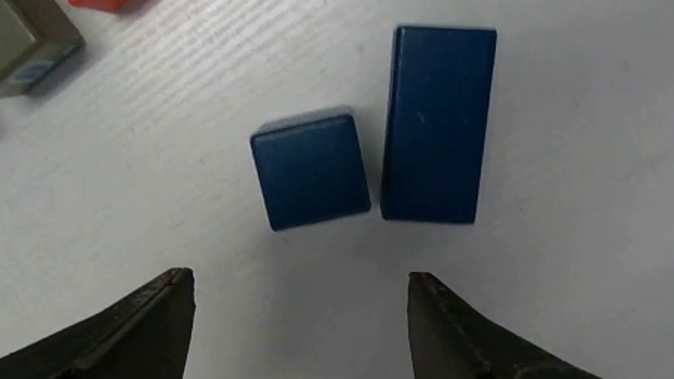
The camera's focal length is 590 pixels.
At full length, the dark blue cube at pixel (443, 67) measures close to 5.8 cm.
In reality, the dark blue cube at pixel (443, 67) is 3.0 cm wide.
